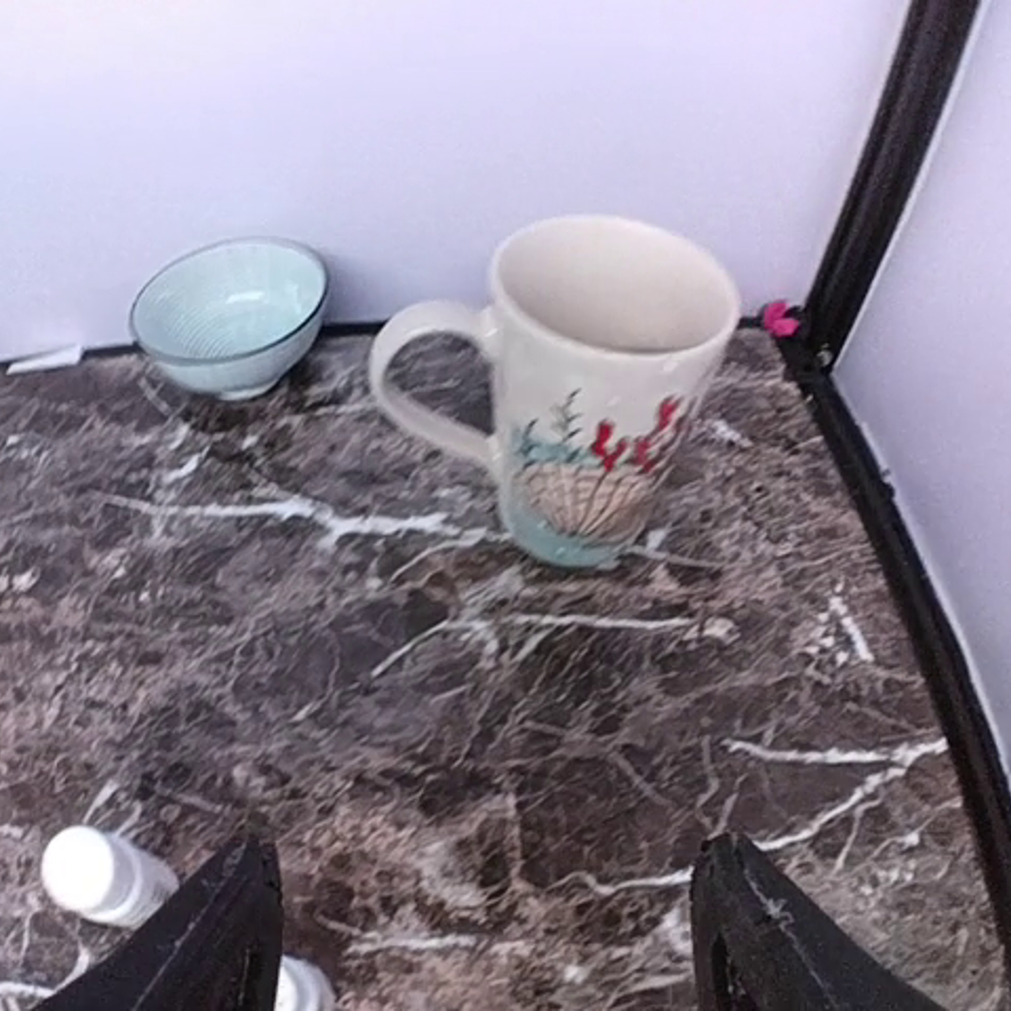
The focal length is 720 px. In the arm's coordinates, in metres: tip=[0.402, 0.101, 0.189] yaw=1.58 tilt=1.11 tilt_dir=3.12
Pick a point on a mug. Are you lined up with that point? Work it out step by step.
Mug: at (599, 390)
Going straight down, the gripper lands at: (464, 944)
Offset right in the picture ≈ 0.041 m
Offset up in the picture ≈ 0.162 m
Picture right, in the arm's axes = (cos(yaw), sin(yaw)) = (cos(1.58), sin(1.58)) = (-0.009, 1.000)
Picture up, in the arm's axes = (-sin(yaw), cos(yaw)) = (-1.000, -0.009)
Move = offset right · picture right + offset up · picture up = 0.041 · (-0.009, 1.000) + 0.162 · (-1.000, -0.009) = (-0.162, 0.040) m
Target = tip + move = (0.402, 0.101) + (-0.162, 0.040) = (0.240, 0.141) m
Distance to move = √((-0.162)² + 0.040²) = 0.167 m
Lined up (within 0.02 m)? 0.167 ≥ 0.02, so no
